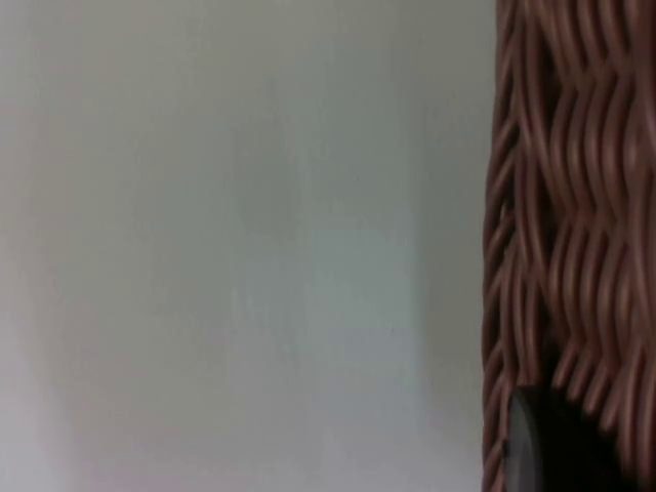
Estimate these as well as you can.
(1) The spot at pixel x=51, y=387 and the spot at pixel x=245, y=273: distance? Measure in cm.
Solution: Around 7.9 cm
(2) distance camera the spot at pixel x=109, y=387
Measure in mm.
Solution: Around 228 mm
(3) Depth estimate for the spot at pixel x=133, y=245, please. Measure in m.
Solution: Around 0.228 m
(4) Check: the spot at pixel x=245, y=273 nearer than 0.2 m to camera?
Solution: No
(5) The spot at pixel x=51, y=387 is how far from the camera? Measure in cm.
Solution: Around 22.0 cm
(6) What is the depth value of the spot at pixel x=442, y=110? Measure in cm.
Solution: Around 27.6 cm
